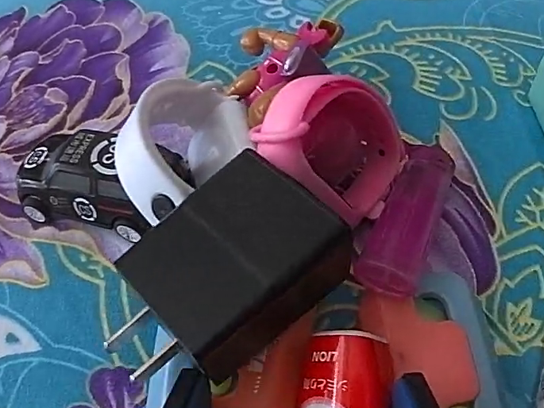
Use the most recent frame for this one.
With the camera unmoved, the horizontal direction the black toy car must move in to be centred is right.
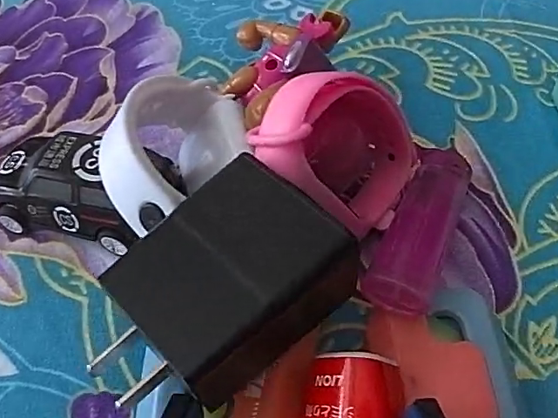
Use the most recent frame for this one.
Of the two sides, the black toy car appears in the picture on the left.
